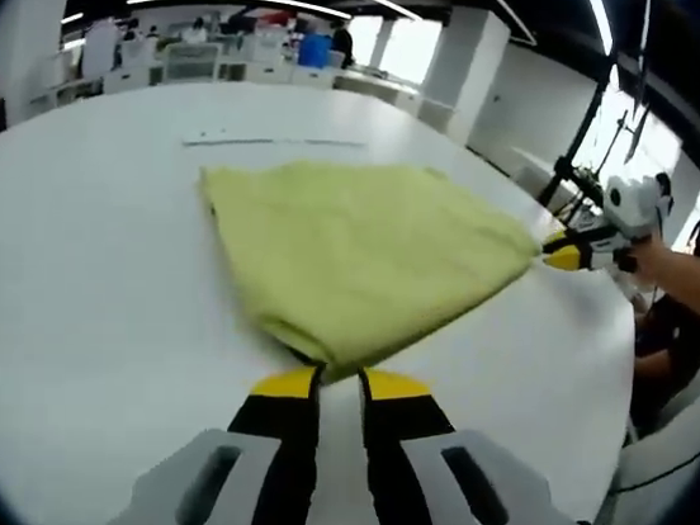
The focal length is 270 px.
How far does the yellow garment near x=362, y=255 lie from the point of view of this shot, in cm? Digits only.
20.2

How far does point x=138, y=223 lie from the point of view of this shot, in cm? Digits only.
16.5

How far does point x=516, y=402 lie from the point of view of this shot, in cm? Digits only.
14.3

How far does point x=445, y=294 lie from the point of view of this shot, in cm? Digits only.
19.9

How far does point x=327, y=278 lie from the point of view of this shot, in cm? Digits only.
17.2

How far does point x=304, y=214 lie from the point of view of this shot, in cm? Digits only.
22.1

